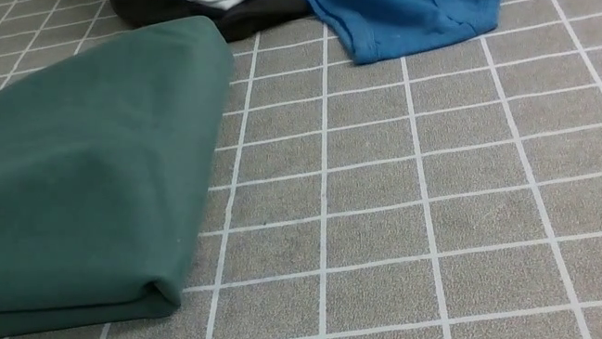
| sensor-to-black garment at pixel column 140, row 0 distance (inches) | 25.4 |
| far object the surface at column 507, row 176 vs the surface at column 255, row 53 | surface at column 255, row 53 |
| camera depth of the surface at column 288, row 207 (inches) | 16.6 |
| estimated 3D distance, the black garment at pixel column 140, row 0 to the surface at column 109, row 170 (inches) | 11.4 |
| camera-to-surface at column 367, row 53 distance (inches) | 20.9 |
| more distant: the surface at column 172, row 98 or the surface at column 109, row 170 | surface at column 172, row 98 |
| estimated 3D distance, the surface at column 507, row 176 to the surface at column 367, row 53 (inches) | 6.4 |
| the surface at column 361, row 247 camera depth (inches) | 15.0 |
